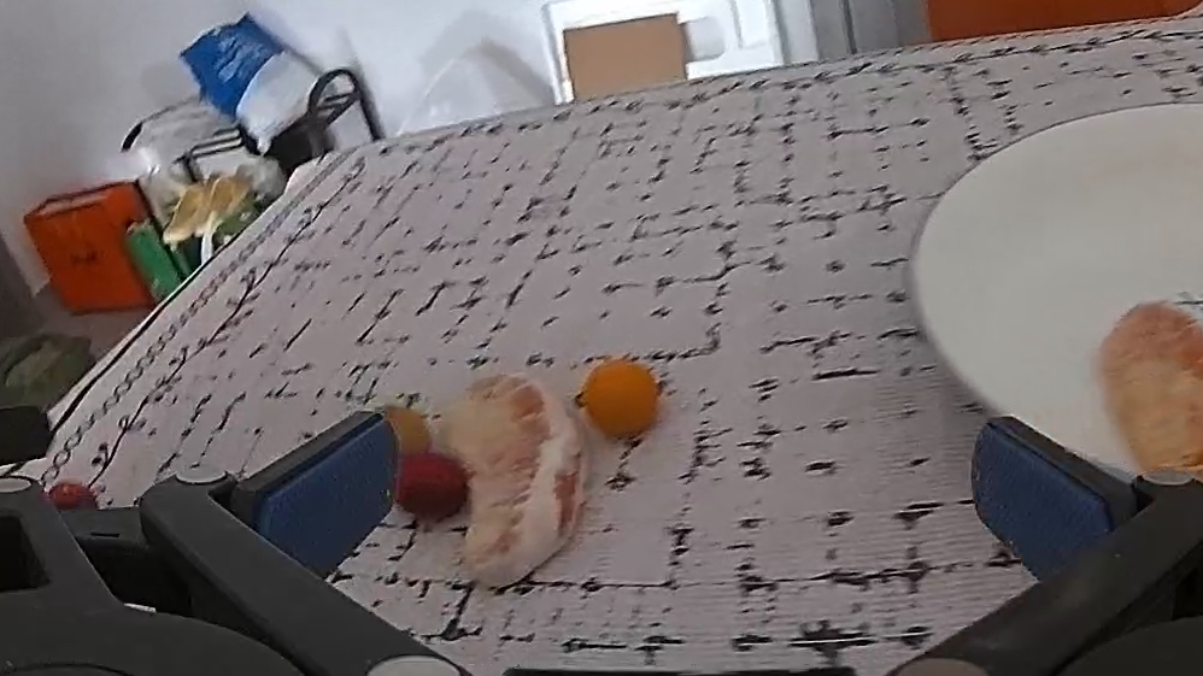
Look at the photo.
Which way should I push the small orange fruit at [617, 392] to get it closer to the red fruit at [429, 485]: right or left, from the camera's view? left
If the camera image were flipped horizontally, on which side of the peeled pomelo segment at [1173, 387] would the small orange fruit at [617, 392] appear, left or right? right
